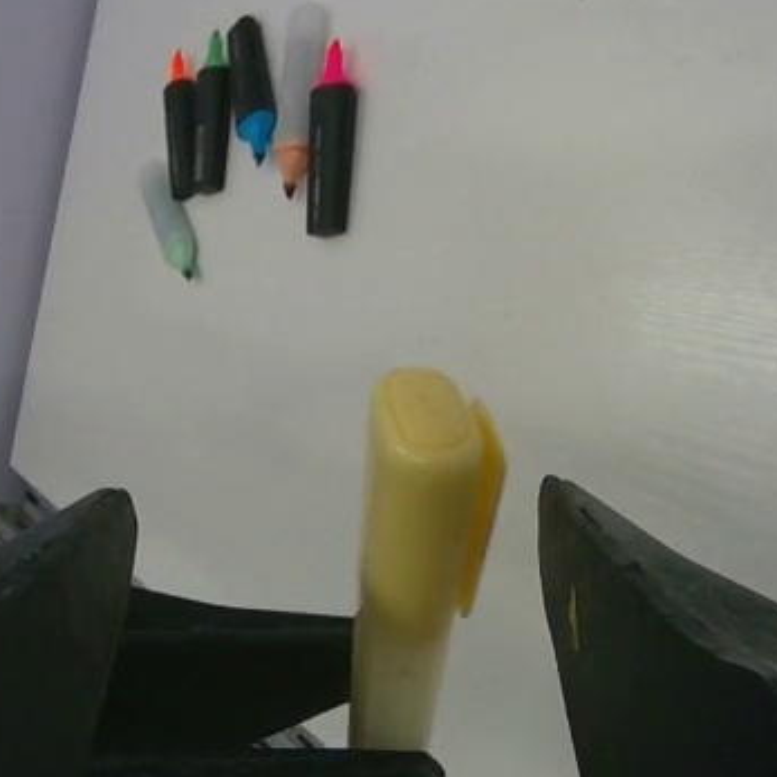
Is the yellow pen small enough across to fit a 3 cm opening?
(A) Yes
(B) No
(A) Yes

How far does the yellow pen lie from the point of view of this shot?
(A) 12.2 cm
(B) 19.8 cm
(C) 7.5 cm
(A) 12.2 cm

